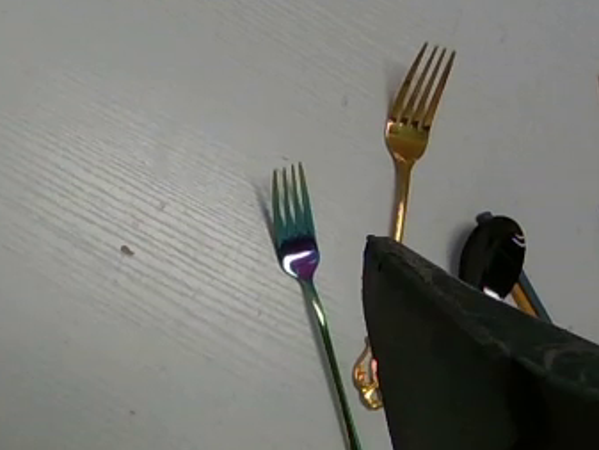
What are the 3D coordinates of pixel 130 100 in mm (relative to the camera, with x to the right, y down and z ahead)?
(-89, -66, 359)

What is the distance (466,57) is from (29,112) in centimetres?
26.4

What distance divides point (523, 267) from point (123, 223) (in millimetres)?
236

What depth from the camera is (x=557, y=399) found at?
76 mm

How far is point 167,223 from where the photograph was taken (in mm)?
359

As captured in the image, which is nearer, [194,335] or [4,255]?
[4,255]

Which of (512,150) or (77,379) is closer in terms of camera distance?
(77,379)

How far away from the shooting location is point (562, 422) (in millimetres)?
75

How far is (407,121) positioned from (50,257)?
0.22 meters

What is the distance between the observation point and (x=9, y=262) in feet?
1.07

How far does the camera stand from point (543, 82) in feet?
1.50

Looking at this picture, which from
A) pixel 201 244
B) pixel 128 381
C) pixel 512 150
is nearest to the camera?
pixel 128 381

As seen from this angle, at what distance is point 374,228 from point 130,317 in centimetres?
14.4

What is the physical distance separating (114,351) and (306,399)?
10.3 cm

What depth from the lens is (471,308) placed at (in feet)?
0.35

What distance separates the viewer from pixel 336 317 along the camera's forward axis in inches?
15.21

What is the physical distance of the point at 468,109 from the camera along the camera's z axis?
436mm

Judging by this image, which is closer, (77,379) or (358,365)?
(77,379)

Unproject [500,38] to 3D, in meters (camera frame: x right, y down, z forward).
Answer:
(0.125, -0.117, 0.452)

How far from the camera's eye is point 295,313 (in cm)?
37.8

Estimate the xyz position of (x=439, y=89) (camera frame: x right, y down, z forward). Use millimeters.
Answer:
(82, -81, 427)

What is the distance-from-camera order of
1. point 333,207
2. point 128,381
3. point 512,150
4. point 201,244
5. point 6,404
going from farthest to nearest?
point 512,150 > point 333,207 > point 201,244 > point 128,381 > point 6,404

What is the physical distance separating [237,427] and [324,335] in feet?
0.21
